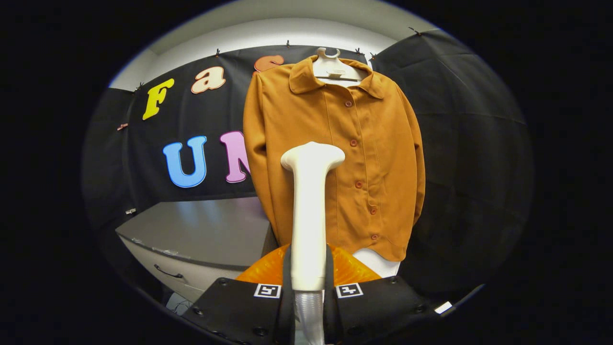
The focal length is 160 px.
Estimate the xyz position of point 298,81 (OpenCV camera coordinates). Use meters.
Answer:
(-0.024, -0.241, 0.278)

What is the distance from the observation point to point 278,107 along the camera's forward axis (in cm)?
28.8

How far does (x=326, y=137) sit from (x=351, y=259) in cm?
26.5

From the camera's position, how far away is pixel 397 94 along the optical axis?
0.323 meters

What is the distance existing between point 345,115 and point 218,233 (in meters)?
0.382

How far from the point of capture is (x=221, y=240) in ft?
0.755

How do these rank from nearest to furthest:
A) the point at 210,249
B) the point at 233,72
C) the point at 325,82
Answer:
1. the point at 210,249
2. the point at 325,82
3. the point at 233,72

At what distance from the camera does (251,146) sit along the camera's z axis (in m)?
0.291

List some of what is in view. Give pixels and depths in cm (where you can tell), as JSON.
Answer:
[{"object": "grey cabinet", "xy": [206, 235], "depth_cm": 24.5}, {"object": "pale hanger", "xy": [335, 67]}, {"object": "shirt", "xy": [373, 163], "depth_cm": 32.6}, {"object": "steamer", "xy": [310, 215], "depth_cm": 13.3}]

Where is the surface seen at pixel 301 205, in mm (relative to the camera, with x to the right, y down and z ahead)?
(-7, 28, 141)

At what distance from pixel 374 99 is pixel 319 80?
0.462 feet

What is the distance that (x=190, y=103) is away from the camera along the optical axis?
0.629 m

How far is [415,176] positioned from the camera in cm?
34.5

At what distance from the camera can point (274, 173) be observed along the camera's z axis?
0.980 ft

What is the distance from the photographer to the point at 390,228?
13.45 inches

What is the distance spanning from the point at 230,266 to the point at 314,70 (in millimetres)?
484

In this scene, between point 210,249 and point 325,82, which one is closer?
point 210,249

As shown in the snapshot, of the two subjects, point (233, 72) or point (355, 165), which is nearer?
point (355, 165)
